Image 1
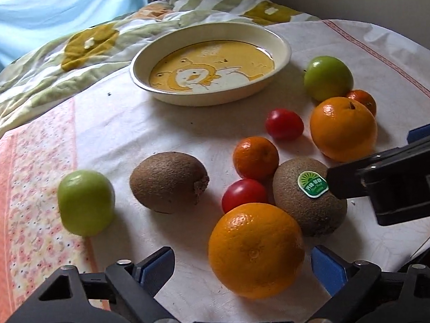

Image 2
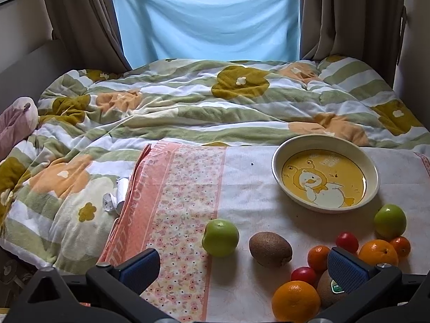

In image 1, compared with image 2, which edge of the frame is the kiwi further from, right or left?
right
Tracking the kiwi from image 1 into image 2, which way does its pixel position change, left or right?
right
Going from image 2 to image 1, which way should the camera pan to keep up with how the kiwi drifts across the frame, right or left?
left
